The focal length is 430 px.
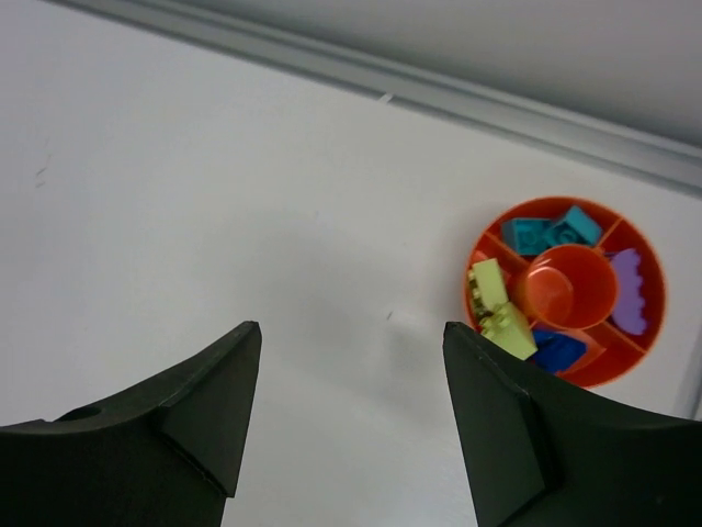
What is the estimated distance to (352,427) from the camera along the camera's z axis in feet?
1.40

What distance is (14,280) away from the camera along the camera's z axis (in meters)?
0.52

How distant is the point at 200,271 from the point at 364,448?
25.8cm

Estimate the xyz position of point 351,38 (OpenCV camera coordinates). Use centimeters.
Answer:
(-0.8, -25.5, 47.7)

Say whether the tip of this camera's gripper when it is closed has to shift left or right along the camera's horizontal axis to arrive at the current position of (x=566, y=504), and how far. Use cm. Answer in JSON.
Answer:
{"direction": "right", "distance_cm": 3.5}

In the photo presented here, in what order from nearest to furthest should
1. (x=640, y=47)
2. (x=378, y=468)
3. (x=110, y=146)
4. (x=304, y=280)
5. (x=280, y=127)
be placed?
(x=640, y=47) < (x=378, y=468) < (x=304, y=280) < (x=280, y=127) < (x=110, y=146)

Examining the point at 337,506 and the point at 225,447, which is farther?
the point at 337,506

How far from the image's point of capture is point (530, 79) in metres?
0.42

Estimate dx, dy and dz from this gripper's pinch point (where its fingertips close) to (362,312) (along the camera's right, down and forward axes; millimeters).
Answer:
(6, 23, 295)

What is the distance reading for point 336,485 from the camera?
421 mm

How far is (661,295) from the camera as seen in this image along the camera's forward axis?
0.32 metres

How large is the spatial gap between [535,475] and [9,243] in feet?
2.14

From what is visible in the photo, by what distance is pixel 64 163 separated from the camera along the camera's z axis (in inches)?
20.98

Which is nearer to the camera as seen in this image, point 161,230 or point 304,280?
point 304,280

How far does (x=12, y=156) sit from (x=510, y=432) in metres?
0.69

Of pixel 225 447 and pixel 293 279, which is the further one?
pixel 293 279

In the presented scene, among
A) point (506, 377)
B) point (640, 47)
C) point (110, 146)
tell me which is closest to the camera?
point (506, 377)

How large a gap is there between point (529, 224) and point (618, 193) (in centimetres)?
12.6

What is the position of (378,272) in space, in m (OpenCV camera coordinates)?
(0.021, 0.004, 0.447)

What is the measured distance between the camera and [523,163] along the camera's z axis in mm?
440

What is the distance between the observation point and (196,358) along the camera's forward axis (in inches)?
4.23

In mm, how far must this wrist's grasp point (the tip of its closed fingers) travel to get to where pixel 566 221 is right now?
261

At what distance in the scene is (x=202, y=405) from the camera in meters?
0.09

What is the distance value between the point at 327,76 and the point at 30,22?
0.43m

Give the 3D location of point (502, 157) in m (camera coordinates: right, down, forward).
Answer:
(0.149, -0.115, 0.444)

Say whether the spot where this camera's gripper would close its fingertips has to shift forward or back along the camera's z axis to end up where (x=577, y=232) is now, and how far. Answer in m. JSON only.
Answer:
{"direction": "forward", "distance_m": 0.192}

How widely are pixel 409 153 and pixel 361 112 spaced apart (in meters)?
0.07
